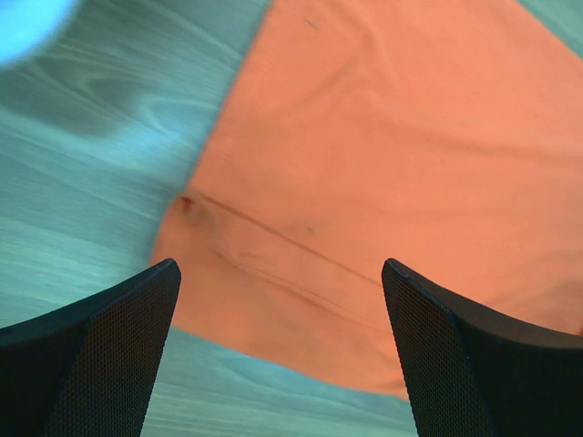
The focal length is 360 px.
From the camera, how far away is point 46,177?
0.20 meters

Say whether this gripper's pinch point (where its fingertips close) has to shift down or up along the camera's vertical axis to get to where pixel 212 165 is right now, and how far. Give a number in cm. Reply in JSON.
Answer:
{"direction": "up", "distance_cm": 5.6}

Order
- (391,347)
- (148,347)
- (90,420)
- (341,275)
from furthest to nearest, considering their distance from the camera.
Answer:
(391,347) → (341,275) → (148,347) → (90,420)

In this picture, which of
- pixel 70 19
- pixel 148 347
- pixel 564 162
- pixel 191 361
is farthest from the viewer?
pixel 564 162

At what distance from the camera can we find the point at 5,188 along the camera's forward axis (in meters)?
0.20

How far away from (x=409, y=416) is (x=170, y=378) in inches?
8.14

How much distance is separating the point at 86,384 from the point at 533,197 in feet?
1.16

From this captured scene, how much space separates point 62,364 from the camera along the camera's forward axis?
0.07 m

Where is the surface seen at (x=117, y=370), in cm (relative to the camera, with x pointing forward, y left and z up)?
(9.8, 4.9, -4.1)

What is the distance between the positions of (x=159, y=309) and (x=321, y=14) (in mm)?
213

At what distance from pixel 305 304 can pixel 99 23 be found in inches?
8.67

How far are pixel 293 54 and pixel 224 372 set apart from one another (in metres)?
0.23

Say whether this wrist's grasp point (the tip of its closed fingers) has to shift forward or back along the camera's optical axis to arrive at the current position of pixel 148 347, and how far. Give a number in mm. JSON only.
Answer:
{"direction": "back", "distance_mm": 31}

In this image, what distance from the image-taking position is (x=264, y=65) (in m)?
0.23

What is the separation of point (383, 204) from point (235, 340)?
14.7 centimetres

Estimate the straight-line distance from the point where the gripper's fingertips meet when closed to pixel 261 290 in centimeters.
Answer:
10.8

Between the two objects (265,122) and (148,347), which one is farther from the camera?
(265,122)

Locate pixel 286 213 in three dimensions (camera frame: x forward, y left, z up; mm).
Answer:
(249, 5, 7)

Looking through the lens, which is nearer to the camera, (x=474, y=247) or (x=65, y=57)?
(x=65, y=57)

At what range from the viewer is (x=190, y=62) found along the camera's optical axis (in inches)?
8.58

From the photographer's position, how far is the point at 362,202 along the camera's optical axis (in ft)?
0.87

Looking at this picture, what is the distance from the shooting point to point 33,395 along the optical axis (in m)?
0.07

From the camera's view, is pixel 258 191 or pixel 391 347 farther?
pixel 391 347

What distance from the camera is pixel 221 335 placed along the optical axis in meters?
0.25

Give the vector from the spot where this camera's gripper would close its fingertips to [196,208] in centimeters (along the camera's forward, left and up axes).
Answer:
(8.2, 5.7, 2.8)

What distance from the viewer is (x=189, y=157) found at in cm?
22.5

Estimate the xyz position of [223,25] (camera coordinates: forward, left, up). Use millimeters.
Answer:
(220, 44, 123)
